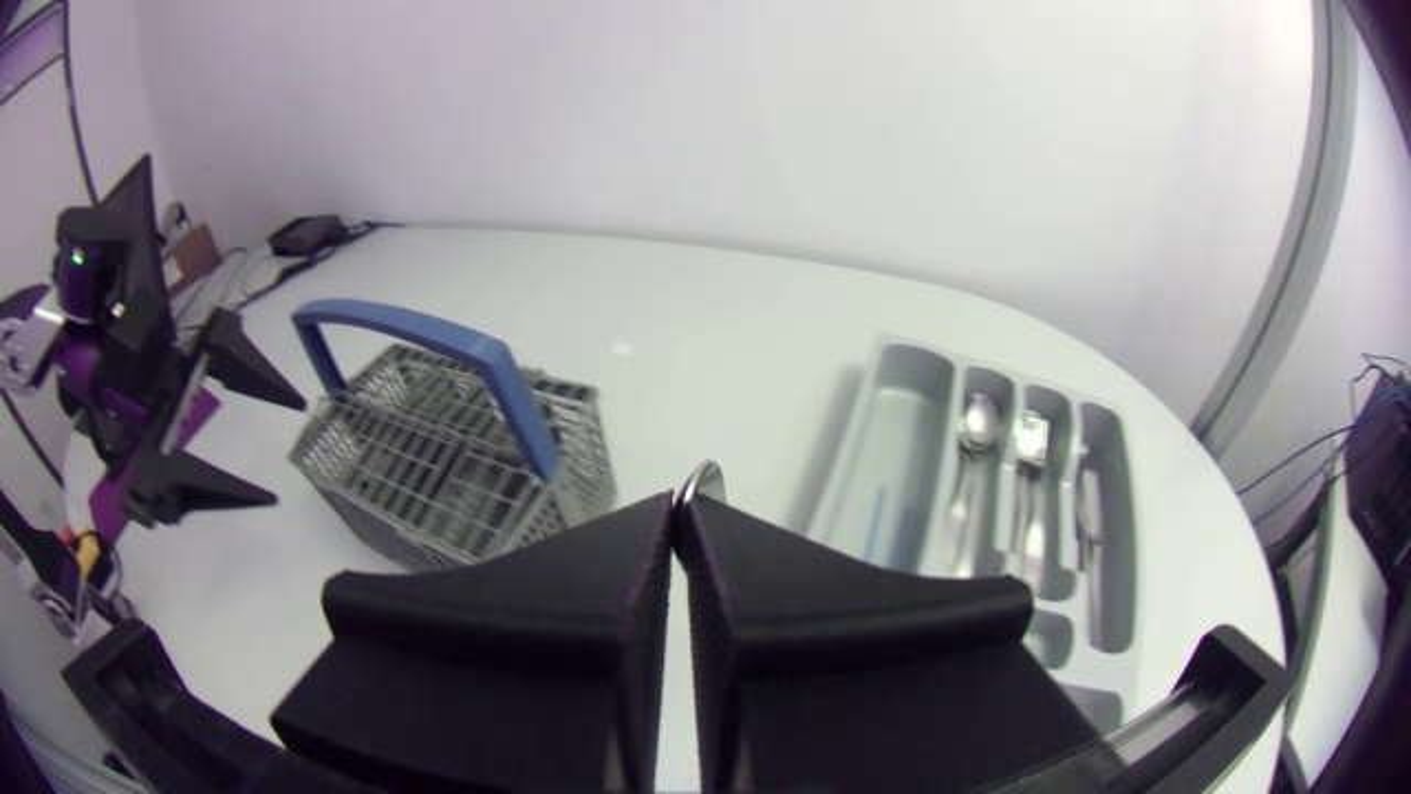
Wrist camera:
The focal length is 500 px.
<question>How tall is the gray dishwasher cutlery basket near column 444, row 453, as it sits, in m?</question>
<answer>0.213 m.</answer>
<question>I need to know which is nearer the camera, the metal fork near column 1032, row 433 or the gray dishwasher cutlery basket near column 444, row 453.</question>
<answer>The gray dishwasher cutlery basket.</answer>
